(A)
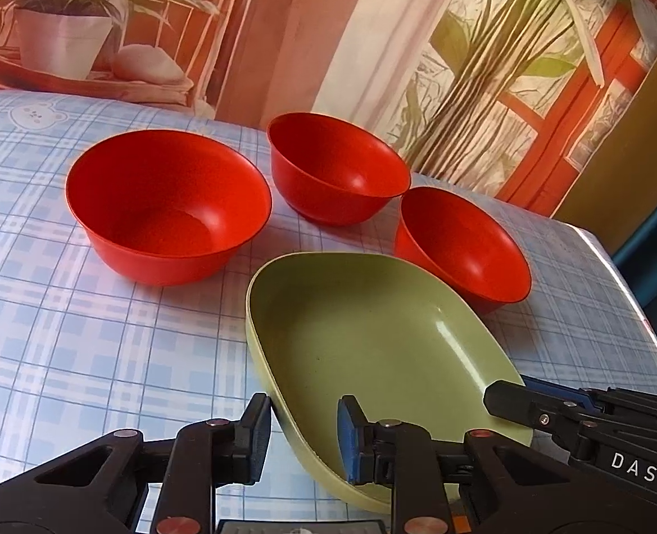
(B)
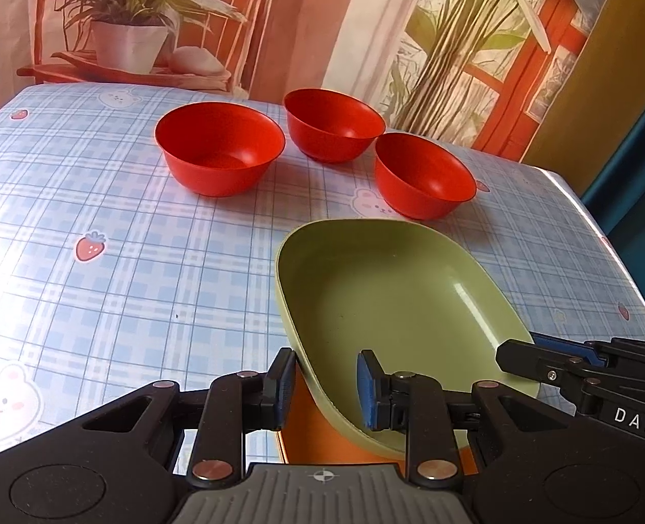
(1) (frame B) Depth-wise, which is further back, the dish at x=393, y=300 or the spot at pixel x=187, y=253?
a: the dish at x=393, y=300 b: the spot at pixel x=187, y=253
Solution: b
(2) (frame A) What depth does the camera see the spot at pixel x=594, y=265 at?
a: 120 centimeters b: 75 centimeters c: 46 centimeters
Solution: c
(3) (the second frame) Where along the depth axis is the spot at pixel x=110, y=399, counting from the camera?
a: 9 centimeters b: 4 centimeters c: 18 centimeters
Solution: c
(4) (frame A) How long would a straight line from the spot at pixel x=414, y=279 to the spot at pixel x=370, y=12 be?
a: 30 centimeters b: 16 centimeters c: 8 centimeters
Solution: a
